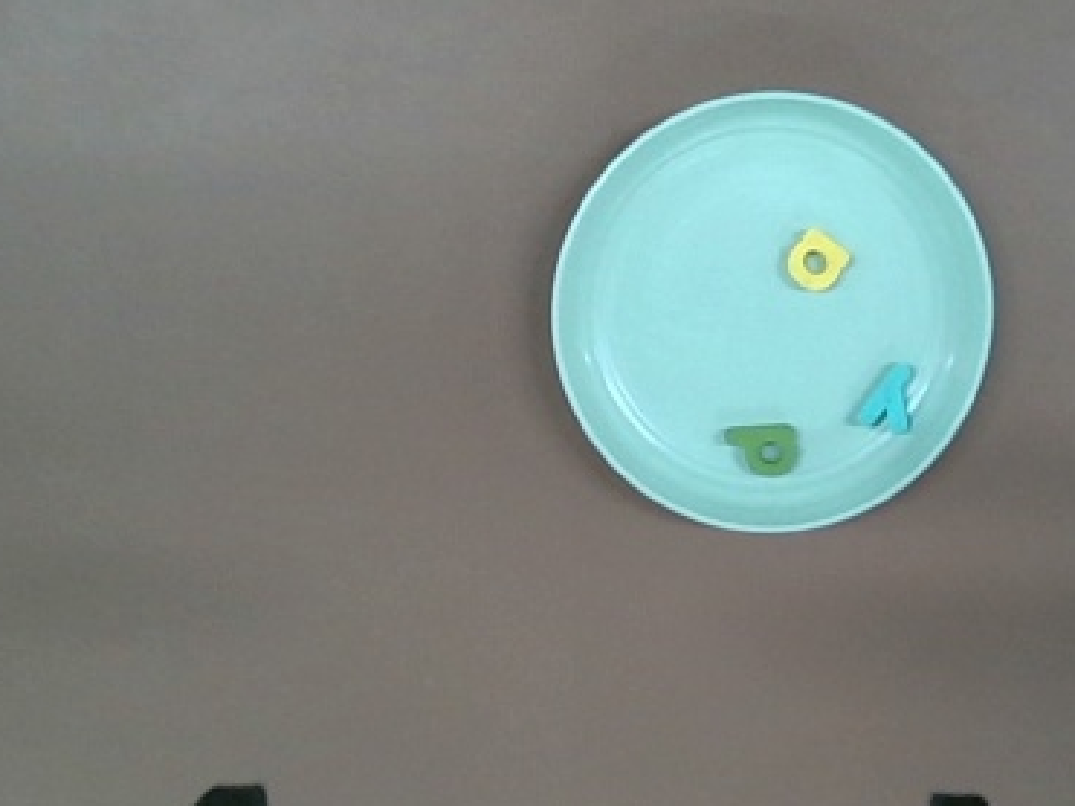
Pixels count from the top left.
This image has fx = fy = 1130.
the blue plate how wide
Roughly is fine.
approximately 199 millimeters
